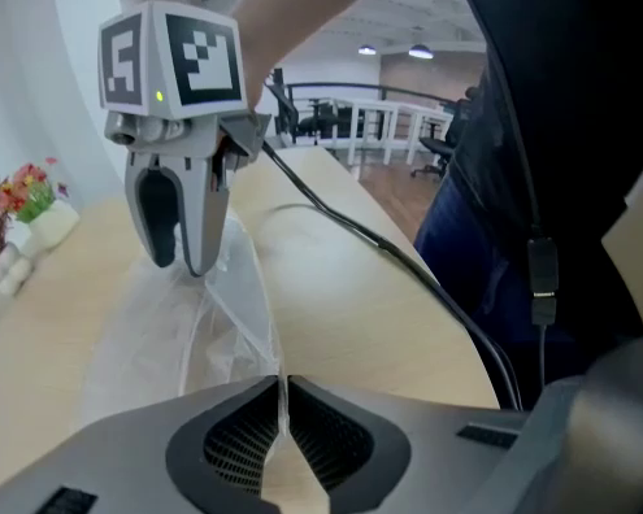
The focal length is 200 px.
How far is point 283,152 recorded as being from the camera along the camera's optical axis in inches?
15.69

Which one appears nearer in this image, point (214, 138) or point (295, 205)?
point (214, 138)

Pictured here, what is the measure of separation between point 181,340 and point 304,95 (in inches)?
120.15

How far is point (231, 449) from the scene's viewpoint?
1.94 inches

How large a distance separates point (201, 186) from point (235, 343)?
0.12m

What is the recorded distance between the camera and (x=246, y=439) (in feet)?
0.19

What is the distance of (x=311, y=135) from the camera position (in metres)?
2.54

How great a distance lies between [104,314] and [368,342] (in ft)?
0.81

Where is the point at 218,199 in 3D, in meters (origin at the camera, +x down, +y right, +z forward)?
(-0.048, -0.079, 0.140)

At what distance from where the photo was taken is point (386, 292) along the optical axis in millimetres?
170

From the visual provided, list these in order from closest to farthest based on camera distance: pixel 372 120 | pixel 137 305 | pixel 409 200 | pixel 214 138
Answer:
1. pixel 214 138
2. pixel 137 305
3. pixel 409 200
4. pixel 372 120

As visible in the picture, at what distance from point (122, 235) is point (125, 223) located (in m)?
0.04

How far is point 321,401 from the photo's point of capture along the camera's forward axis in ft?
0.23

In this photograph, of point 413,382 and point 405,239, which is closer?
point 413,382

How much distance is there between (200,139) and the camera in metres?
0.10

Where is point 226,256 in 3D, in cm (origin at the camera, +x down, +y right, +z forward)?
(-0.2, -9.4, 18.1)

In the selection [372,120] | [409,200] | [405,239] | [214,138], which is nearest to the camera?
[214,138]

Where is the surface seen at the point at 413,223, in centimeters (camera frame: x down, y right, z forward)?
(-28.2, 77.4, 163.9)

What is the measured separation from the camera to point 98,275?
148 mm

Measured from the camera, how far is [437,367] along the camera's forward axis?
0.422ft

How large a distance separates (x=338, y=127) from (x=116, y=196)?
296.2 cm

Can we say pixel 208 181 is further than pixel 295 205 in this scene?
No

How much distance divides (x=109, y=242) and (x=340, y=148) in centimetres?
312.9
